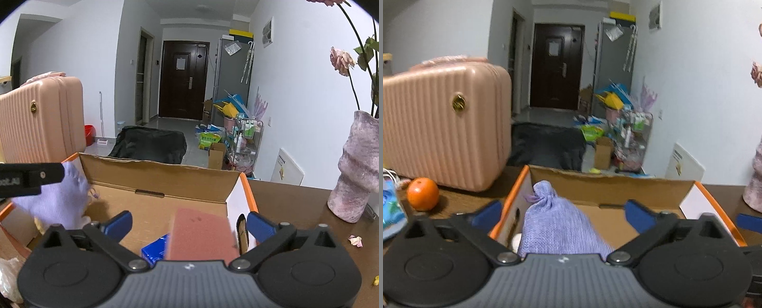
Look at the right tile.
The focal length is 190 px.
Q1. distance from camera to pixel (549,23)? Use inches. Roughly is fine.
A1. About 147 in

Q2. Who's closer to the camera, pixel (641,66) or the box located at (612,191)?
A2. The box located at (612,191)

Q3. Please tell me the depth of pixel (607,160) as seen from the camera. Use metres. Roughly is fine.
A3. About 2.03 m

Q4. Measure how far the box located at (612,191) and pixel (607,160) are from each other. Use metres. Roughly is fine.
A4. About 1.72 m

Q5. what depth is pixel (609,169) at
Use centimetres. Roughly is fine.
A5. About 209 cm

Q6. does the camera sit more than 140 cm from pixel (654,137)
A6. Yep

